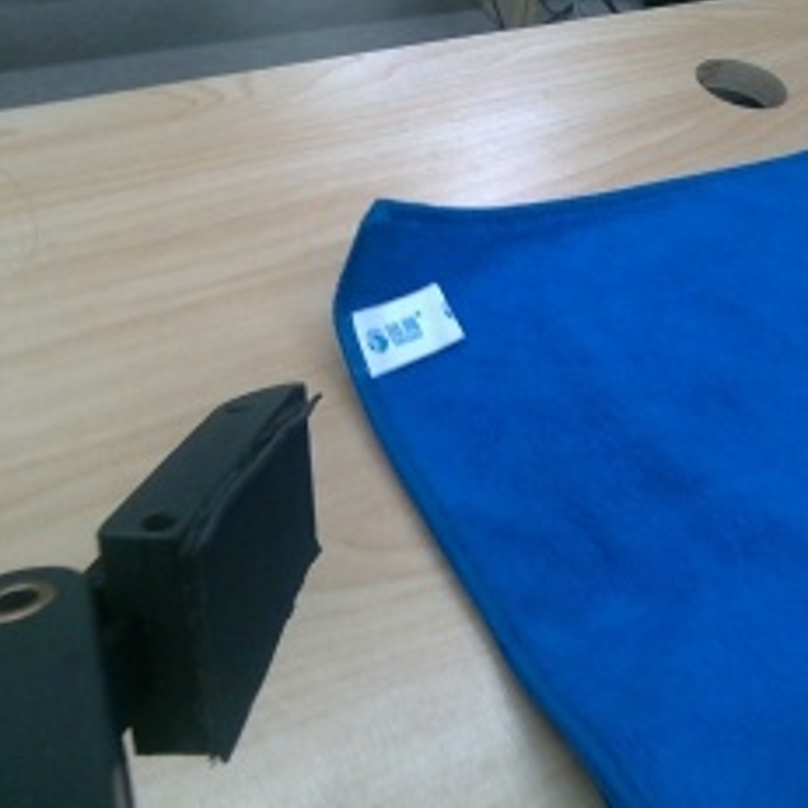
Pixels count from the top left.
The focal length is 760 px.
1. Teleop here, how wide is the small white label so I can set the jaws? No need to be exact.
About 2 cm
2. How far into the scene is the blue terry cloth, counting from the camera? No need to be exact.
About 23 cm
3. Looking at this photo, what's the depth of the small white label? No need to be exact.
About 24 cm
